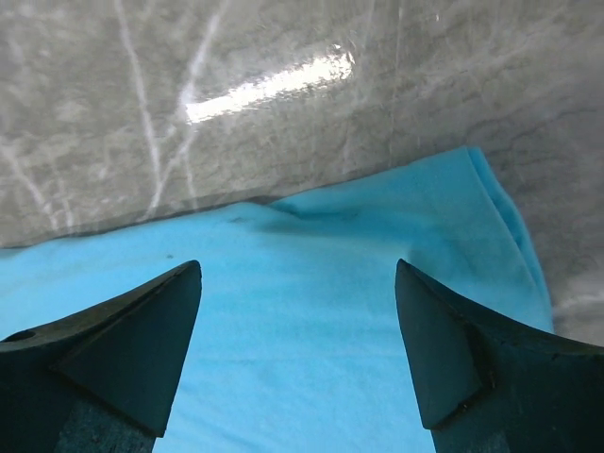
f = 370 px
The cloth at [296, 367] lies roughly 9.4 cm from the fingertips.
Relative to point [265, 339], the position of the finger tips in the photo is higher.
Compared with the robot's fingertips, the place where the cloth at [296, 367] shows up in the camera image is lower.
